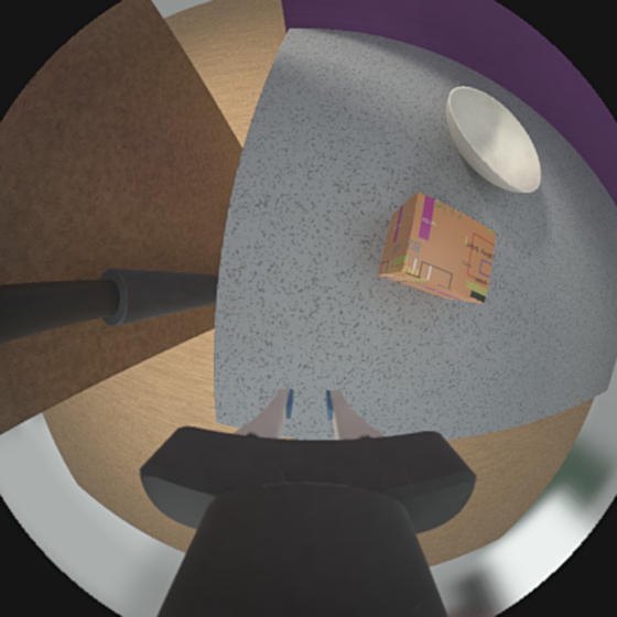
Looking down the gripper's axis, the fingertips are behind pixel (x=386, y=162) by 13.7 cm.
Lining up the fingers on the box at (x=439, y=250) means moving them 11.2 cm right and 9.2 cm up.
Pointing the fingers straight at pixel (x=418, y=114) calls for a shift of 16.3 cm right and 33.0 cm up.
The axial distance from the jaws to the box at (x=439, y=250) is 6.3 cm.
Lining up the fingers on pixel (x=359, y=85) means moving them 7.6 cm right and 38.0 cm up.
